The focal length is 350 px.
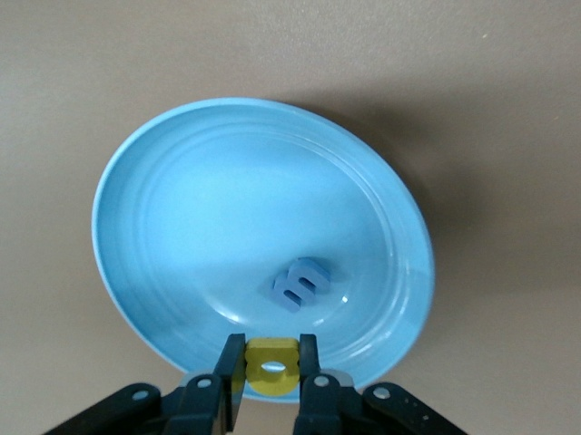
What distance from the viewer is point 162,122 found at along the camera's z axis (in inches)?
6.83

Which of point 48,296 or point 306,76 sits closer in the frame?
point 306,76

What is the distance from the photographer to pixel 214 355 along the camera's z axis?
0.810 feet

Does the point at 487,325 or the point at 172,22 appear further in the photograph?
the point at 487,325

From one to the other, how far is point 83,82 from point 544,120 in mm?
242

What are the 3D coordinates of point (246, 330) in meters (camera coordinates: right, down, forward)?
(-0.032, 0.075, 0.242)

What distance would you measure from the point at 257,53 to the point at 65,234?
0.602 ft

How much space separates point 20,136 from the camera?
0.718ft

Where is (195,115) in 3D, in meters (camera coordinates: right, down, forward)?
(-0.049, -0.053, 0.174)

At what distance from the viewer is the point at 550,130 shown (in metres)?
0.167

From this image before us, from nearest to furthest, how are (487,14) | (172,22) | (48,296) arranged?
(487,14)
(172,22)
(48,296)

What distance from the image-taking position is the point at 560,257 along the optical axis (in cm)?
19.1

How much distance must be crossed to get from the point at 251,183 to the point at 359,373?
134 millimetres

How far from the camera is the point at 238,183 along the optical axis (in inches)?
7.91

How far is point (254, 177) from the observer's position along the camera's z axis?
19.7 centimetres

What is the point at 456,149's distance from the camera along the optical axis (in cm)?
17.7

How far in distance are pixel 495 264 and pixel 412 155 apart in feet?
0.265

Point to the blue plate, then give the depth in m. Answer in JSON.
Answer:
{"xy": [182, 163], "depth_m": 0.198}
